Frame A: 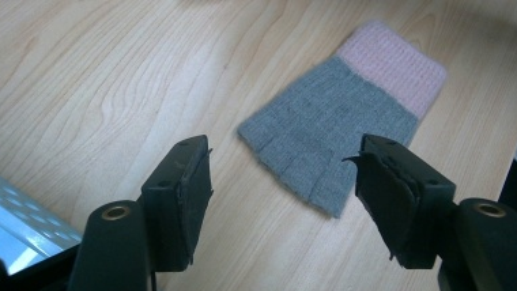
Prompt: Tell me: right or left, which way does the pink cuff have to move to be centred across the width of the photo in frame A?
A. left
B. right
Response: A

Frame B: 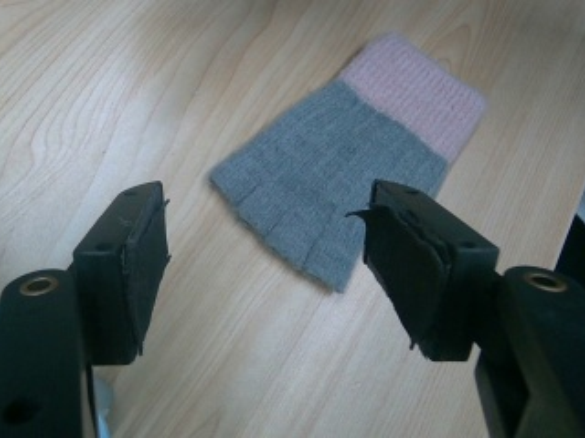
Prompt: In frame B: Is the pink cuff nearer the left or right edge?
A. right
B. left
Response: A

